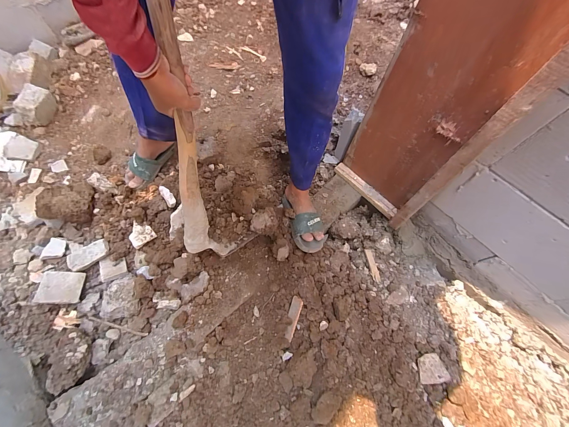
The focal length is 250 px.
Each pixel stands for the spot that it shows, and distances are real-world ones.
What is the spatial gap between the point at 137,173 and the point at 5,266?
45.2 cm

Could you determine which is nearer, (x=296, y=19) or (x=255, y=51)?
(x=296, y=19)

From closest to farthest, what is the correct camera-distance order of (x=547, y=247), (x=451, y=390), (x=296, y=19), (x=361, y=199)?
(x=296, y=19) → (x=547, y=247) → (x=451, y=390) → (x=361, y=199)

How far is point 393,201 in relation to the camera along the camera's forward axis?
3.053 ft

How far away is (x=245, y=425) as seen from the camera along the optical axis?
65.0 centimetres

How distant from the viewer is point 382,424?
62.9cm

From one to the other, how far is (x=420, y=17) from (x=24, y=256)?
123.5 cm

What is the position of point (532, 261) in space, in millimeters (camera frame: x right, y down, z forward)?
(666, 129, 679)

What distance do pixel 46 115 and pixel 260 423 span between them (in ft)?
4.398

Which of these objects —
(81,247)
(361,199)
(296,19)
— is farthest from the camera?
(361,199)

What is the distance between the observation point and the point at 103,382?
0.668 m

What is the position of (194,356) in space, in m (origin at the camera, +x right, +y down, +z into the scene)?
(-0.256, 0.404, 0.715)

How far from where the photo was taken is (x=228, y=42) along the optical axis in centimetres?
115.1

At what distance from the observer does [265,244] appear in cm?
86.5

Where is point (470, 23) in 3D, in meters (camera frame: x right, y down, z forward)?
(0.353, -0.361, 0.480)

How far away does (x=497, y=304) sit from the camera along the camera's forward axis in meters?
0.830

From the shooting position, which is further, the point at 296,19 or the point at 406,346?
the point at 406,346

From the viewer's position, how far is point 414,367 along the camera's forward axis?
732mm

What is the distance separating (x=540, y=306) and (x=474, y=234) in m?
0.270

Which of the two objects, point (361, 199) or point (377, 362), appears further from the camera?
point (361, 199)

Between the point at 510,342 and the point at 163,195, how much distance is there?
121.1 cm

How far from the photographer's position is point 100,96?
1.044 meters

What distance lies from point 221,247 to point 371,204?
59.7 centimetres
